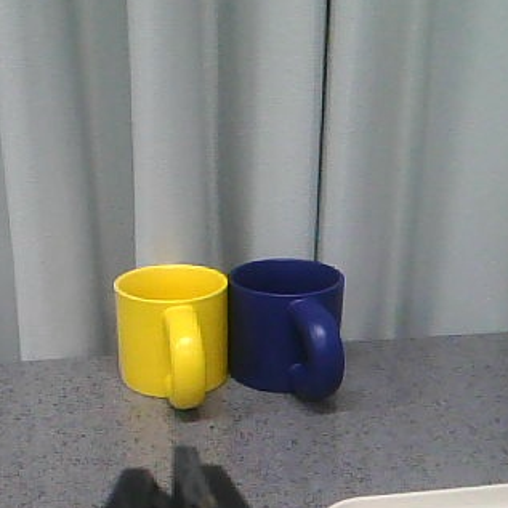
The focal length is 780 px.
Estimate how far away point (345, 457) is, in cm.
51.4
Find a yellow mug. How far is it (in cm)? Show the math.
Pixel: (172, 305)
Edges: (119, 336), (226, 336)
Size in the image = 226 - 119 = 107 px
True size ~ 8.3 cm
Depth = focal length * true size / size in the image = 780 * 8.3 / 107 = 60.5 cm
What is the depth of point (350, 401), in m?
0.58
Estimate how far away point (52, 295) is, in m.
0.66
